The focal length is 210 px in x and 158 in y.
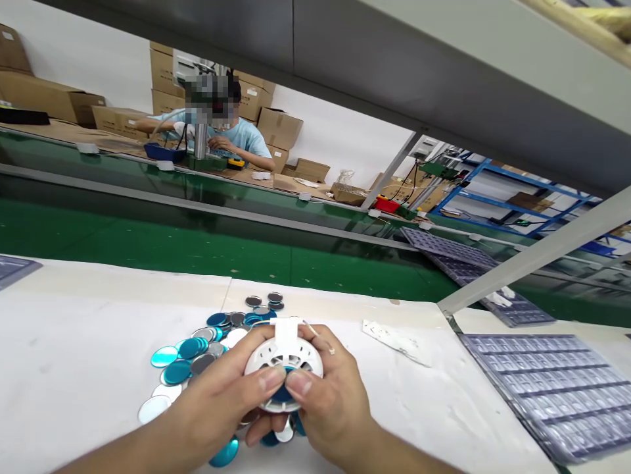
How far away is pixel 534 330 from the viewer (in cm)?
53.4

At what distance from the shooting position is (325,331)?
0.204 m

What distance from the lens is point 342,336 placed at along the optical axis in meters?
0.348

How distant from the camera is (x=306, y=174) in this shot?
262.6cm

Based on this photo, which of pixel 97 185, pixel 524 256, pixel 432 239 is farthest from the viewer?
pixel 432 239

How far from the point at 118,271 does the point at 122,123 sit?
2.602m

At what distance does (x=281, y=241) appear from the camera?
1.027m

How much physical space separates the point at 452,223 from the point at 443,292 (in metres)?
1.101

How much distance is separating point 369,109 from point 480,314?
862 millimetres

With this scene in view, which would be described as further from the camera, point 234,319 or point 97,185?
point 97,185

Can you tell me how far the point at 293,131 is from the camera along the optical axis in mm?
2119

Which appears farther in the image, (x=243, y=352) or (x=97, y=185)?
(x=97, y=185)

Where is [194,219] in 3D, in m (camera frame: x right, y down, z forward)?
(-0.640, -0.123, 1.066)

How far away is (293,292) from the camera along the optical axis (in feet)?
1.319

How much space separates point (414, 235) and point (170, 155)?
1077 millimetres

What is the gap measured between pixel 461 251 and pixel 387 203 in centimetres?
44.4

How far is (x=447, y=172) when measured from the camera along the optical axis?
95.5cm

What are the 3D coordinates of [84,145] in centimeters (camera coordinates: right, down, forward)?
(-79.8, -41.9, 68.1)

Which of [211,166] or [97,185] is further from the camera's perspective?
[211,166]

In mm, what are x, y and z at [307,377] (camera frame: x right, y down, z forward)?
(-6, 134, 149)

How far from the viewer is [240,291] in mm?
362

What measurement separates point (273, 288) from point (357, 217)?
2.577 feet

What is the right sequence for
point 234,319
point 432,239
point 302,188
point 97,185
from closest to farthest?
1. point 234,319
2. point 97,185
3. point 432,239
4. point 302,188
